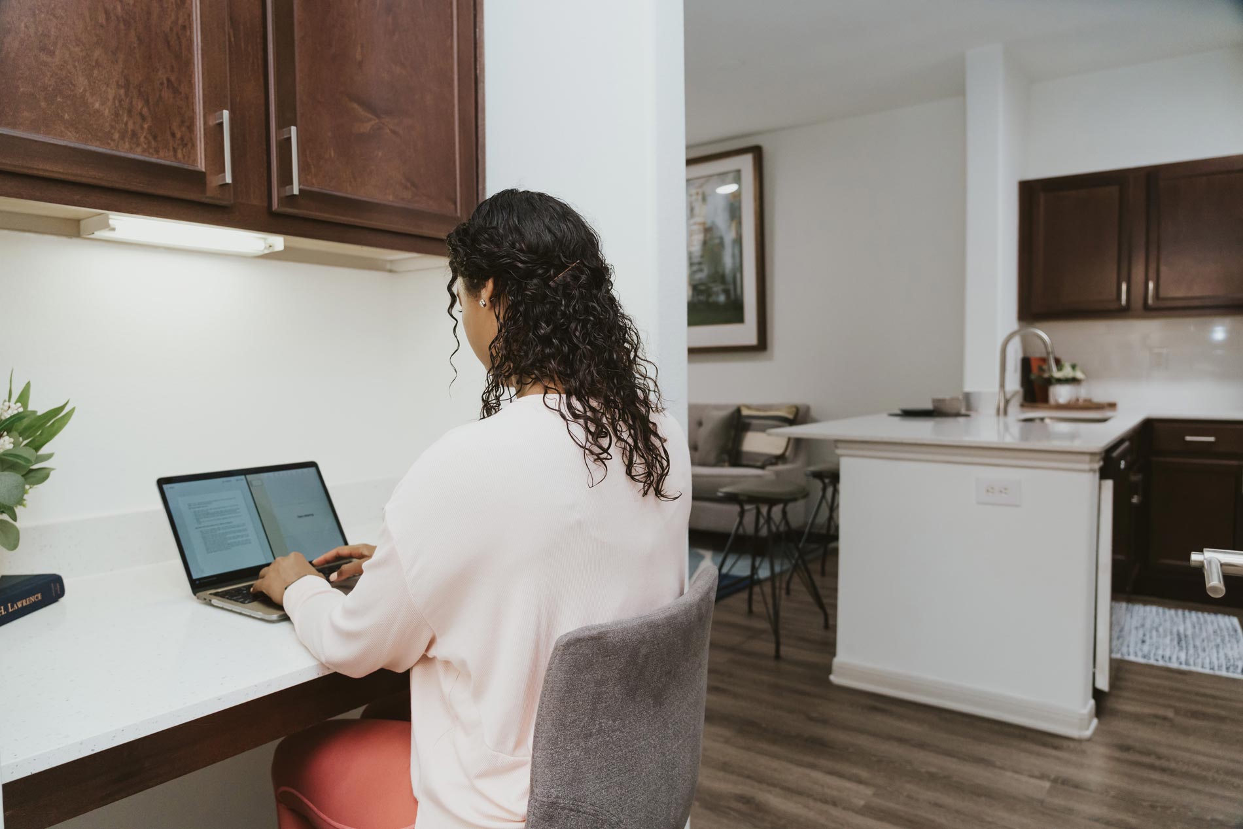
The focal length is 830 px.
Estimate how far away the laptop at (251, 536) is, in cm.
147.4
